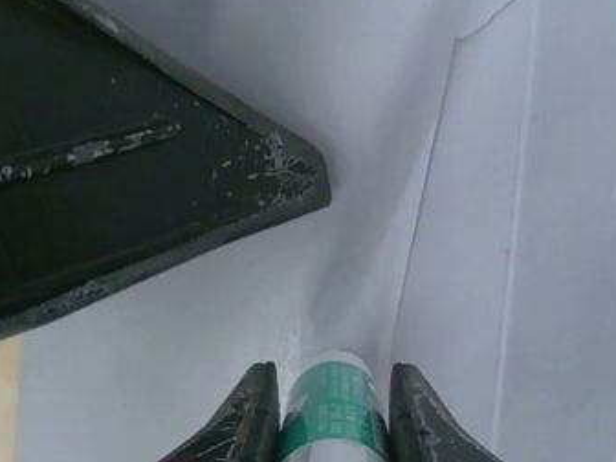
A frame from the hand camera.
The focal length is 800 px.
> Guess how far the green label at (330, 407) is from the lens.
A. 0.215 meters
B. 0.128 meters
B. 0.128 meters
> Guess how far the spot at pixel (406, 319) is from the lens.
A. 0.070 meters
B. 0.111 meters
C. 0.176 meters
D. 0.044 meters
C. 0.176 meters
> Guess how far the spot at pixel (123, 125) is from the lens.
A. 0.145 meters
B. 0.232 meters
A. 0.145 meters
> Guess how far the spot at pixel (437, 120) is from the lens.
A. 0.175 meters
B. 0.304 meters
A. 0.175 meters
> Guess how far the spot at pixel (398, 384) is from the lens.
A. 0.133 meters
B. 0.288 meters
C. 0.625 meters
A. 0.133 meters
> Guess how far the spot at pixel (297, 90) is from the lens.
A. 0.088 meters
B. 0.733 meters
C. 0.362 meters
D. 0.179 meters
D. 0.179 meters
